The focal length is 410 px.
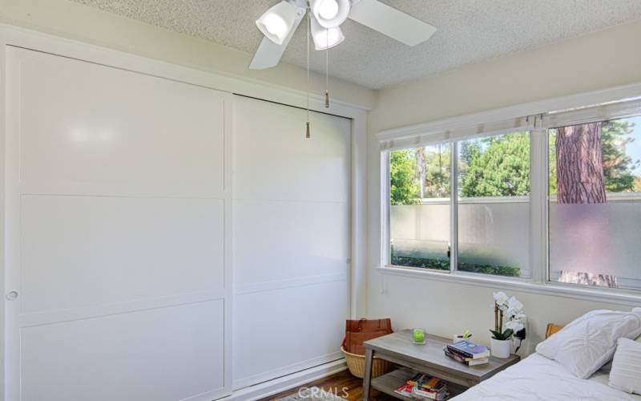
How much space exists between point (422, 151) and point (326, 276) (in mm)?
1396

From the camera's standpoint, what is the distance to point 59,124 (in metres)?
2.30

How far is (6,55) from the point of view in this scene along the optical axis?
7.05ft

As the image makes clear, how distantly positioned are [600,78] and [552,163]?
1.94 feet

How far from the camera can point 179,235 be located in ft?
9.00

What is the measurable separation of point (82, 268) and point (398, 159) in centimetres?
265

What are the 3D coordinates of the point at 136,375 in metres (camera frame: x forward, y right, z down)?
(2.55, -1.15, 1.09)

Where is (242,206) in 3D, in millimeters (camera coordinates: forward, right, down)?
(3090, -592, 46)

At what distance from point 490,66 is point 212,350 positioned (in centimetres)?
291

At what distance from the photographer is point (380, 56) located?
2998mm

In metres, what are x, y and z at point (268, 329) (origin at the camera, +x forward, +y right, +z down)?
(3.22, -0.41, 1.02)

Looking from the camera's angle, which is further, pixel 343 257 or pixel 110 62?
pixel 343 257

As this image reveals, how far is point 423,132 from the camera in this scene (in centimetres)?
348

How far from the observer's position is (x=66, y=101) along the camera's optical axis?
2.33 metres

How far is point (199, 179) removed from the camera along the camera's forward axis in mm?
2836

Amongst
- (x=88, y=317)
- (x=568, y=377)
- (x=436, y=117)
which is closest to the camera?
(x=568, y=377)

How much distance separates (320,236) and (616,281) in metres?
2.14

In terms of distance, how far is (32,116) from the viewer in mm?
2227

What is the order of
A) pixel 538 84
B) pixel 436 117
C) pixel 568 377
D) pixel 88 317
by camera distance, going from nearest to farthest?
pixel 568 377
pixel 88 317
pixel 538 84
pixel 436 117

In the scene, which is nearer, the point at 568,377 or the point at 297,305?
the point at 568,377

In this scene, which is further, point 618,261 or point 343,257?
point 343,257

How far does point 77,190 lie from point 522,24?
9.26ft

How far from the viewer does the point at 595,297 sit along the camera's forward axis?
2512 millimetres
